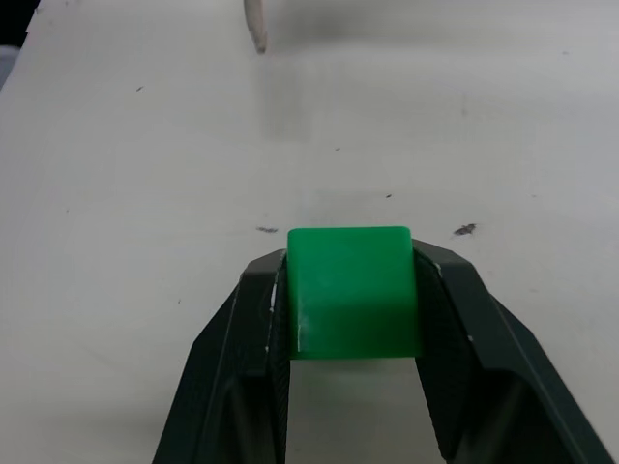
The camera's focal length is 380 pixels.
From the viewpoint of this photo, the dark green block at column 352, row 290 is 79 millimetres away.
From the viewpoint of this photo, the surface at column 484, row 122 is 130 millimetres away.
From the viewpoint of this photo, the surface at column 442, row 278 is 71 millimetres away.
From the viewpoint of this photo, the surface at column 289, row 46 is 144 millimetres away.
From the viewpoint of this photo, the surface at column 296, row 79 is 138 millimetres away.
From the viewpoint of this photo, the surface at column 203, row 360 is 62 millimetres away.
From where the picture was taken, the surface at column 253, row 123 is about 131 millimetres away.
